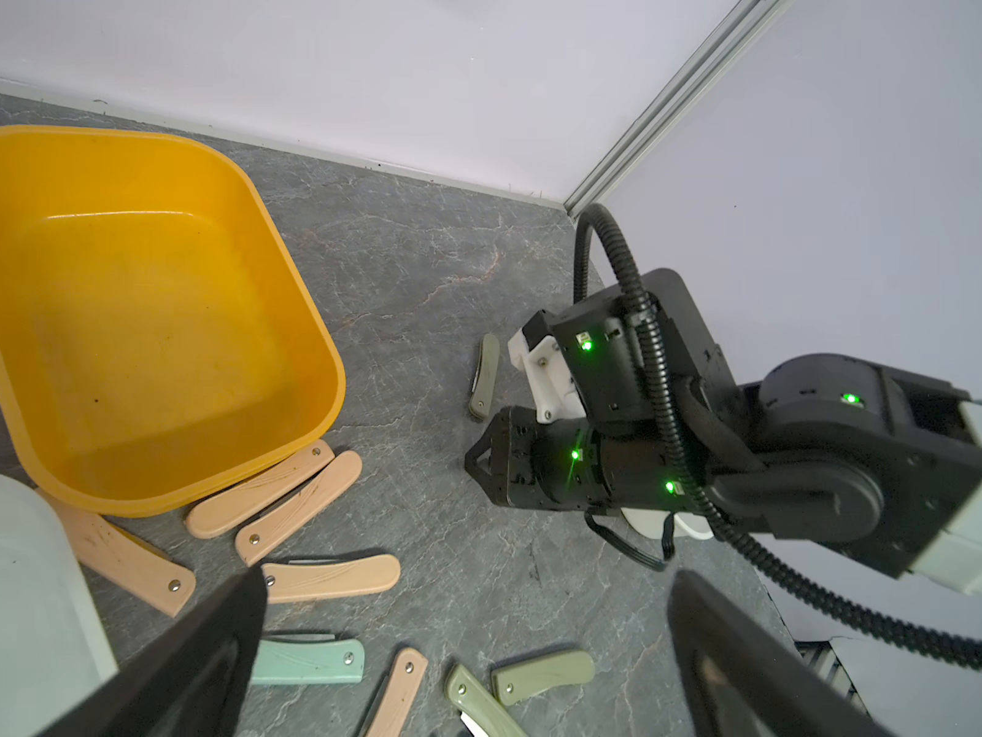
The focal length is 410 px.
Would getting the lone olive knife located at (485, 376) to the teal knife located at (307, 660) involve moving it closer to the camera or farther from the camera?
closer
If the robot picked up the lone olive knife located at (485, 376), which way would it have to carry it in the image to reach the teal knife located at (307, 660), down or up?
down
Versus the teal knife located at (307, 660), is the lone olive knife located at (485, 376) further right or further left in the image?
right
